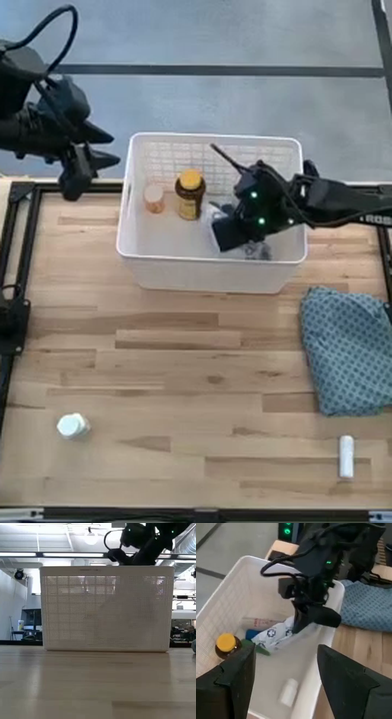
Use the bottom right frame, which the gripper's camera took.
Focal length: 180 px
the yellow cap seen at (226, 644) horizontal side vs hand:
left
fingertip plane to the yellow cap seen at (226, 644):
12.3 inches
